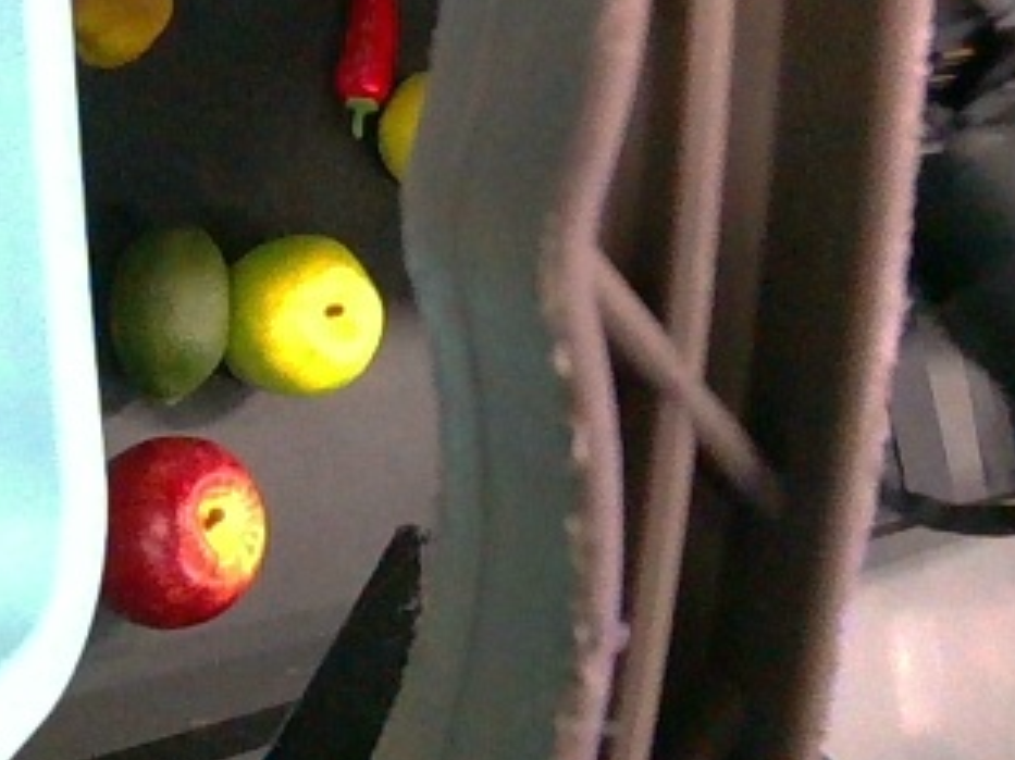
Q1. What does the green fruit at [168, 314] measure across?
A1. Approximately 4.9 centimetres.

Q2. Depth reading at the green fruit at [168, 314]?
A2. About 53.8 centimetres.

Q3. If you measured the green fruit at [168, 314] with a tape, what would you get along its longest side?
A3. close to 7.3 centimetres

